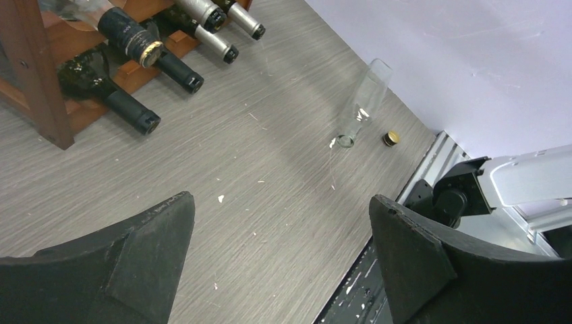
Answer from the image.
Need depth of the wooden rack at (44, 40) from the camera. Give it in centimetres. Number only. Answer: 21.5
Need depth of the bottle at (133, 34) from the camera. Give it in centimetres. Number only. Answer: 25.2
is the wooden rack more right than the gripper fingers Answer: No
